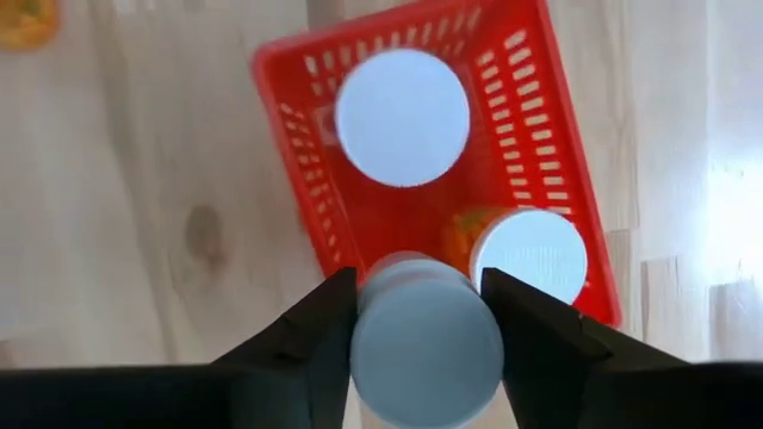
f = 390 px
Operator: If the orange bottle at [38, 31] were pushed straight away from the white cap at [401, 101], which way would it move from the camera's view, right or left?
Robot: left
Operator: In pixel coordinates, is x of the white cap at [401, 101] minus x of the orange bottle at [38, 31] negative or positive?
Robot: positive
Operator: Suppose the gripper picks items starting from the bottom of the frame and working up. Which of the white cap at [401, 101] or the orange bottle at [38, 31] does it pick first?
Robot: the white cap
